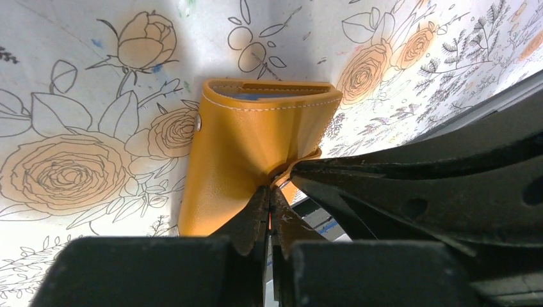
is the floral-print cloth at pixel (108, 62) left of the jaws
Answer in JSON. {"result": true}
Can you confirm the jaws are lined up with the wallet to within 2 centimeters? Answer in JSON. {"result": false}
